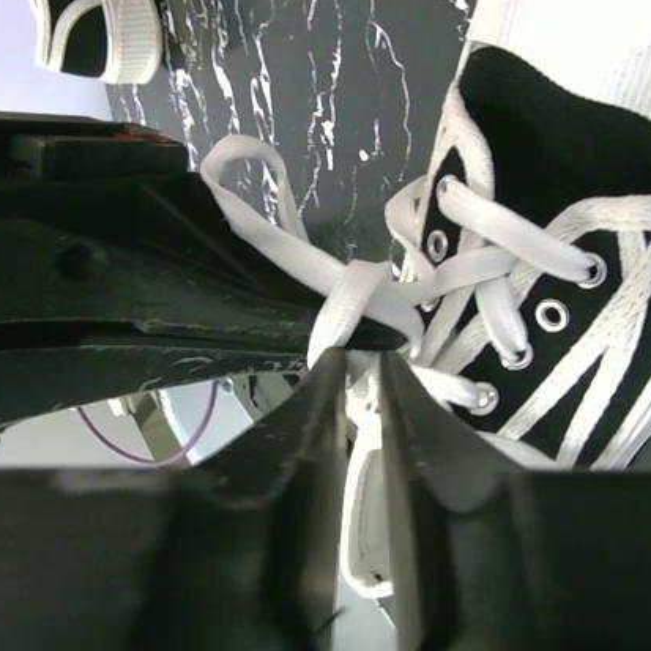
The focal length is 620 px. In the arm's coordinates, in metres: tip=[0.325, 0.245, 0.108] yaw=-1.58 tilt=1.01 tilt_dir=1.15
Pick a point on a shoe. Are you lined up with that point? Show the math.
Shoe: pixel (632, 186)
Where the gripper would land if lowered straight down: (373, 353)
Offset right in the picture: about 0.027 m
Offset up in the picture: about 0.040 m
Picture right, in the arm's axes = (cos(yaw), sin(yaw)) = (cos(-1.58), sin(-1.58)) = (-0.009, -1.000)
Picture up, in the arm's axes = (-sin(yaw), cos(yaw)) = (1.000, -0.009)
Move = offset right * picture right + offset up * picture up = 0.027 * (-0.009, -1.000) + 0.040 * (1.000, -0.009) = (0.040, -0.027) m
Goal = tip + move = (0.325, 0.245) + (0.040, -0.027) = (0.365, 0.218) m
Length of the move = sqrt(0.040^2 + (-0.027)^2) = 0.048 m
Lined up (within 0.02 m)? 0.048 >= 0.02, so no
